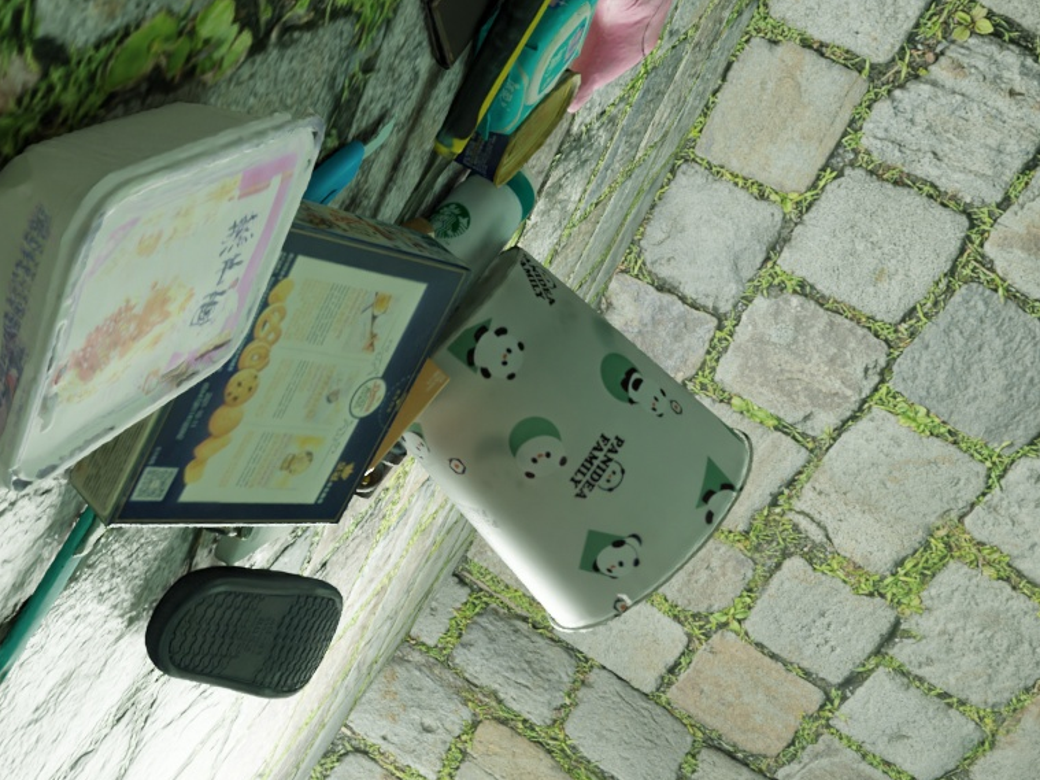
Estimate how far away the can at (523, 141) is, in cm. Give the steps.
Edge pixels: (578, 73), (477, 174)
Real size ~ 11.5 cm
Apparent size = sqrt((578 - 477)**2 + (174 - 73)**2) = 143 px
Focal length ~ 1260 px
Depth = focal length * real size / apparent size = 1260 * 11.5 / 143 = 101.3 cm
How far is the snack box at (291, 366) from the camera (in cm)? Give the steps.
Edge pixels: (416, 231), (160, 525)
Real size ~ 21.1 cm
Apparent size = sqrt((416 - 160)**2 + (525 - 231)**2) = 390 px
Depth = focal length * real size / apparent size = 1260 * 21.1 / 390 = 68.2 cm
